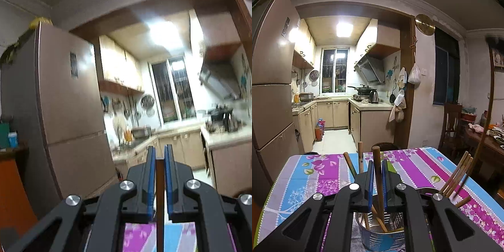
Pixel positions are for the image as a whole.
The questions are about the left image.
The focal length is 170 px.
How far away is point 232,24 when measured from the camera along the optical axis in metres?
1.192

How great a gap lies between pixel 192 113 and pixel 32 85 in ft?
10.125

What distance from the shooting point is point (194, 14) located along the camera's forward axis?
4.680 feet

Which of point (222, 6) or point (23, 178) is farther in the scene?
point (222, 6)

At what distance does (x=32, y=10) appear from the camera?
1319 millimetres

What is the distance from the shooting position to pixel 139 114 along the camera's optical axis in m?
3.552

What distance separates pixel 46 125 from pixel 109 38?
73.81 inches

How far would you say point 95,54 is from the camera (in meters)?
1.898

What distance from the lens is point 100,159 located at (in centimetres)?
118.0

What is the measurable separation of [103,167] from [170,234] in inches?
29.26

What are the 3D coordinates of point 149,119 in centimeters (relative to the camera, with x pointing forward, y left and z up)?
(349.3, -47.4, 12.0)

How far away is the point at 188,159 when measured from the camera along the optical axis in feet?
9.422

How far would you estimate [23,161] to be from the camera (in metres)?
0.969

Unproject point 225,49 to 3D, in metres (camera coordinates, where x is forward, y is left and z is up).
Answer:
(1.422, -0.977, 0.768)

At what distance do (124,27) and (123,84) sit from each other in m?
0.932

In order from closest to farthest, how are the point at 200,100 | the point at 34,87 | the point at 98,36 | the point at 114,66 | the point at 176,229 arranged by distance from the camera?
the point at 176,229
the point at 34,87
the point at 98,36
the point at 114,66
the point at 200,100

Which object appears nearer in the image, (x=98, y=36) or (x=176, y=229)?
(x=176, y=229)
